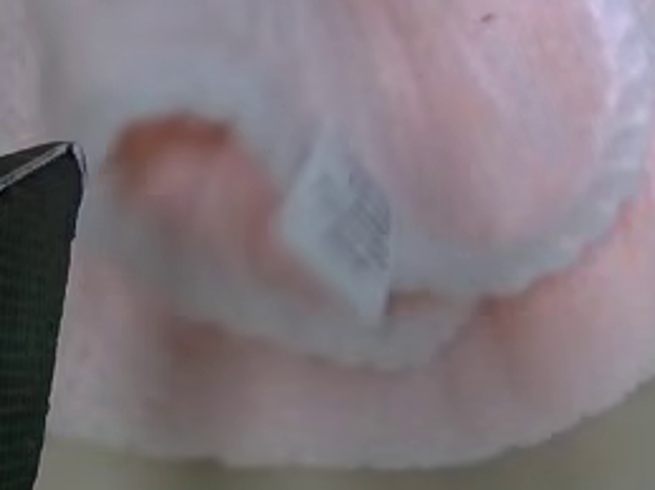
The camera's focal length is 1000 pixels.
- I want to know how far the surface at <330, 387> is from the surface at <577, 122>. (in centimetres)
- 6.0 cm.
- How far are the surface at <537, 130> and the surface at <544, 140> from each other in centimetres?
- 0.2 cm.
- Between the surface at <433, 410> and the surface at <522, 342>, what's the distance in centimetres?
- 1.9 cm.
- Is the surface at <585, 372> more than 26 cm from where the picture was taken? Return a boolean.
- False
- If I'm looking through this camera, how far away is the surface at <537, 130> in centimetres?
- 16.7 cm.
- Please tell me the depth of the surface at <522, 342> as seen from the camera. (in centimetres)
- 17.3 cm.
